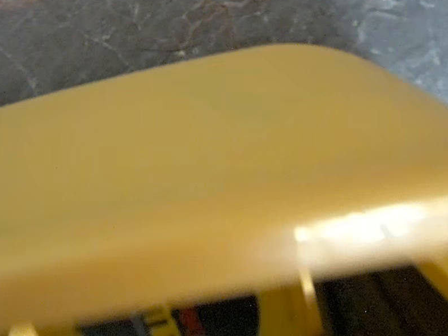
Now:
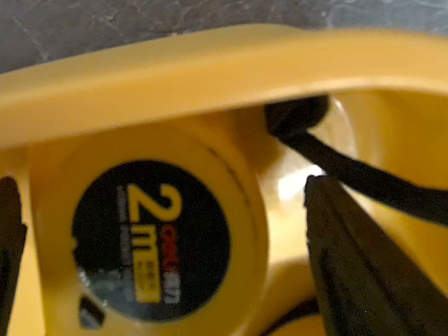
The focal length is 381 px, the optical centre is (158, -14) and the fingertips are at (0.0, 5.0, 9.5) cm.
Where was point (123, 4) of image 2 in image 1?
[121, 21]
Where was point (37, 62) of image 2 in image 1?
[24, 94]
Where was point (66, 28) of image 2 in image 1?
[56, 51]
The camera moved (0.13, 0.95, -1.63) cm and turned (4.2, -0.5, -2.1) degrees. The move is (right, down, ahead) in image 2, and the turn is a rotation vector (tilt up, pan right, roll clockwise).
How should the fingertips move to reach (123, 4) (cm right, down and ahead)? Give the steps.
Match in image 1: (121, 21)
Lens distortion: small
Corrected for the turn = (121, 21) rotated by (-4.2, 0.5, 2.1) degrees = (122, 48)
Shift in y = 48 - 4 = 44 px
Pixels from centre = 48 - (-14) = 62 px
Depth = (focal length * move down - pixels from centre * move ahead) / shift = (381 * 0.95 - 62 * (-1.63)) / 44 = (361.95 - (-101.06)) / 44 = 463.01 / 44 = 10.5 cm
Right of the camera = (x - centre x) * depth / focal length = (123 - 158) * 10.5 / 381 = -1.0 cm
Down from the camera = (y - centre y) * depth / focal length = (4 - (-14)) * 10.5 / 381 = 0.5 cm
From the fingertips = (right, down, depth) - fingertips = (-1.0, 0.5, 10.5) - (0.0, 5.0, 9.5) = (-1.0, -4.5, 1.0) cm
If I closed now, would that point be between the fingertips? no
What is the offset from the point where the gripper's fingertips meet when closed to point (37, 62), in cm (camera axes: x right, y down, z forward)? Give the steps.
Match in image 1: (24, 94)
Lens distortion: small
Corrected for the turn = (24, 94) rotated by (-4.2, 0.5, 2.1) degrees = (20, 119)
Shift in y = 119 - 62 = 57 px
Pixels from centre = 119 - (-14) = 133 px
Depth = (focal length * move down - pixels from centre * move ahead) / shift = (381 * 0.95 - 133 * (-1.63)) / 57 = (361.95 - (-216.79)) / 57 = 578.74 / 57 = 10.2 cm
Right of the camera = (x - centre x) * depth / focal length = (37 - 158) * 10.2 / 381 = -3.2 cm
Down from the camera = (y - centre y) * depth / focal length = (62 - (-14)) * 10.2 / 381 = 2.0 cm
From the fingertips = (right, down, depth) - fingertips = (-3.2, 2.0, 10.2) - (0.0, 5.0, 9.5) = (-3.2, -3.0, 0.7) cm
If I closed now, would that point be between the fingertips? no
